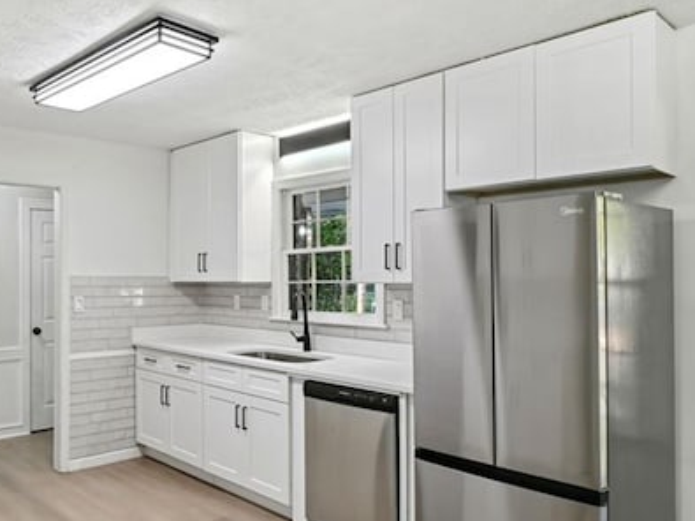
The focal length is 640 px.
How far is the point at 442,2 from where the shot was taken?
2588 mm

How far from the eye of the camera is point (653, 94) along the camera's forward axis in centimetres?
272

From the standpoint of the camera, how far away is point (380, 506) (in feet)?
10.1

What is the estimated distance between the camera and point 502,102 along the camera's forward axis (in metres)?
3.10

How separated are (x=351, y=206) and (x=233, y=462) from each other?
1.74m

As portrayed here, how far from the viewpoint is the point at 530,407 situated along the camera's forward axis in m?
2.44

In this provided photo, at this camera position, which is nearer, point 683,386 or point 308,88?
point 683,386

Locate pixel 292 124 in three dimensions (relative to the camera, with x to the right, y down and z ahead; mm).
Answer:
(-376, -907, 4372)

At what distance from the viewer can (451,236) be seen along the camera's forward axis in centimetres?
270

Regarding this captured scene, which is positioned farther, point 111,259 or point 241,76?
point 111,259

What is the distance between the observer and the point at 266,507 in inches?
149

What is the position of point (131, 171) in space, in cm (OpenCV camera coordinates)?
(-169, -69, 492)

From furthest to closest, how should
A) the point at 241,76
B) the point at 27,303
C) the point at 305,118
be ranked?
1. the point at 27,303
2. the point at 305,118
3. the point at 241,76

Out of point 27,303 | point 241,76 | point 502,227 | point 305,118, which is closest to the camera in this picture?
point 502,227

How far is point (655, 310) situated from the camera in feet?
8.89

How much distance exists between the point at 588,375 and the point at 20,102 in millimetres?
3353

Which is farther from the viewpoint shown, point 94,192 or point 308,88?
point 94,192

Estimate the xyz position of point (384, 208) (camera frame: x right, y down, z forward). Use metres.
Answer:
(0.19, -0.28, 3.58)

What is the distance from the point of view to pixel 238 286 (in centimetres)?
504

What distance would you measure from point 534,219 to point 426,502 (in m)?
1.24

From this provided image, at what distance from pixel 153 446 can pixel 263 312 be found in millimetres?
1290

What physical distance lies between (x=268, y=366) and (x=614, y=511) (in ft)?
6.41

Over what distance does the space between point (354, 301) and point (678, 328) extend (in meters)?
1.91
